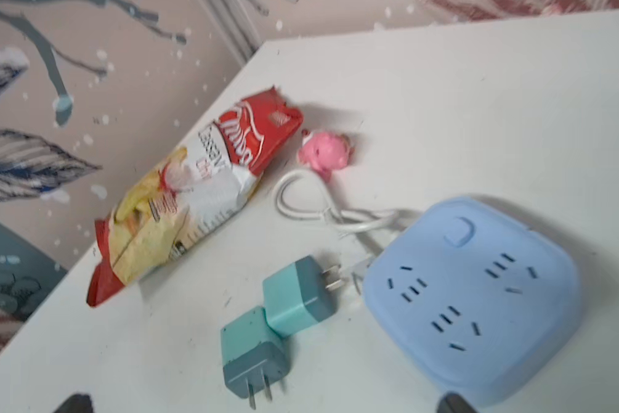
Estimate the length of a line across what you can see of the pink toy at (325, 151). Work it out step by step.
Physical size ≈ 4.6 cm
Opposite edges: (306, 139), (348, 165)
Size in pixels = √((348 − 306)² + (165 − 139)²) = 49 px
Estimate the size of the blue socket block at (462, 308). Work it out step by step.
Physical size ≈ 9.8 cm
Opposite edges: (411, 359), (540, 233)
Size in pixels = √((540 − 411)² + (359 − 233)²) = 180 px
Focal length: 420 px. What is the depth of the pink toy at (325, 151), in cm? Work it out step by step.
Depth = focal length × physical size / size in pixels = 420 × 4.6 / 49 = 39.4 cm
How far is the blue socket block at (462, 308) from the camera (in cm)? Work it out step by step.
Depth = focal length × physical size / size in pixels = 420 × 9.8 / 180 = 22.9 cm
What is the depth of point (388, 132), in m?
0.398
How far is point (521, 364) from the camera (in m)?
0.206
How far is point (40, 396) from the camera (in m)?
0.427
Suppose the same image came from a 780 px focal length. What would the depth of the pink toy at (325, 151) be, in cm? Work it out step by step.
Depth = focal length × physical size / size in pixels = 780 × 4.6 / 49 = 73.2 cm
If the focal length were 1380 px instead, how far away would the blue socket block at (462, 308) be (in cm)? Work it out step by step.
Depth = focal length × physical size / size in pixels = 1380 × 9.8 / 180 = 75.1 cm
